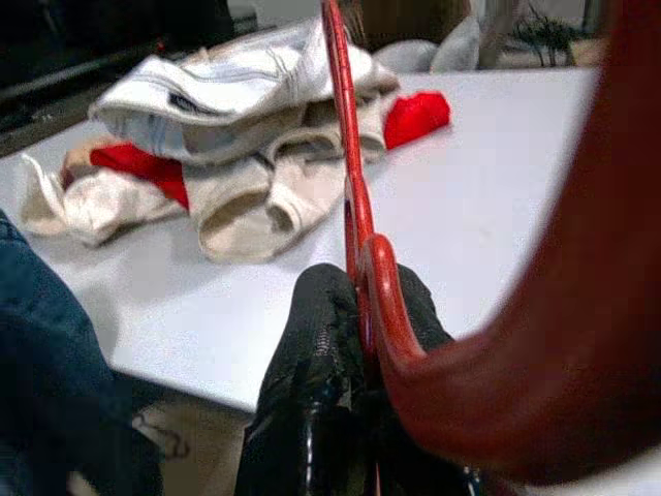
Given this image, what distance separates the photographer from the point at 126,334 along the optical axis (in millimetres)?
306

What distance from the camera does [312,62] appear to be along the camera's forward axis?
394 mm

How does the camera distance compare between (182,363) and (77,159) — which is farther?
(77,159)

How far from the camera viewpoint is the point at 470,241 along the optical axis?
34.0 cm

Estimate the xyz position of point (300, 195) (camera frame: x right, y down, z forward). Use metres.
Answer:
(-0.024, -0.043, 0.367)

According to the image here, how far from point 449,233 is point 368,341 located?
295 millimetres

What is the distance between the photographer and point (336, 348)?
66 mm

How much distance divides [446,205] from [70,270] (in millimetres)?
350

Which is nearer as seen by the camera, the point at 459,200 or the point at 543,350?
the point at 543,350

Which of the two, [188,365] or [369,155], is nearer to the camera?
[188,365]

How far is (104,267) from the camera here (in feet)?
1.247

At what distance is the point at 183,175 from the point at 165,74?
10.1 centimetres

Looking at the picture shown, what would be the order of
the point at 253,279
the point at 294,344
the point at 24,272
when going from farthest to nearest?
the point at 253,279, the point at 24,272, the point at 294,344

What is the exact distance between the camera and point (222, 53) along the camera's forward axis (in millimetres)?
506

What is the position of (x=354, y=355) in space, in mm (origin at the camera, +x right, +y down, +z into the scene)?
(4, 18, 67)

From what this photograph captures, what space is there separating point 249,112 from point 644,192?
347 mm

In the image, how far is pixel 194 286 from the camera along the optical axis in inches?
13.32

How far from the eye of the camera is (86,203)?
402mm

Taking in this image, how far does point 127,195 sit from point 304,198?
178mm

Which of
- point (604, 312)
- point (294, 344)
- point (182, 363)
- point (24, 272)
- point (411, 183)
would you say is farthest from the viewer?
point (411, 183)

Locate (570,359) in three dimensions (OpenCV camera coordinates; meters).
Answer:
(0.027, 0.013, 0.047)

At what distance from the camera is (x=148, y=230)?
0.419 m

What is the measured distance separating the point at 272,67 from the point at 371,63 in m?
0.114
